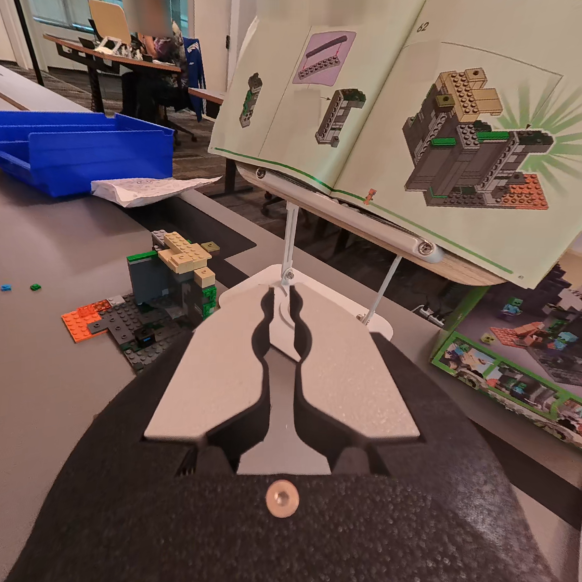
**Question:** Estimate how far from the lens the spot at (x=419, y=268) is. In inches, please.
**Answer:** Roughly 84 inches from the viewpoint.

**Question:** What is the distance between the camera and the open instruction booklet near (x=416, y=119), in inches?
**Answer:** 9 inches.

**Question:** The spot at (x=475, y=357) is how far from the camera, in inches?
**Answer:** Looks like 13 inches.

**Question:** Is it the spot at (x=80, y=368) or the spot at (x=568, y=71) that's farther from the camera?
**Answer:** The spot at (x=80, y=368).

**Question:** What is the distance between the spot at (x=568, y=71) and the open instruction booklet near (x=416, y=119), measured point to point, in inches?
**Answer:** About 4 inches apart.

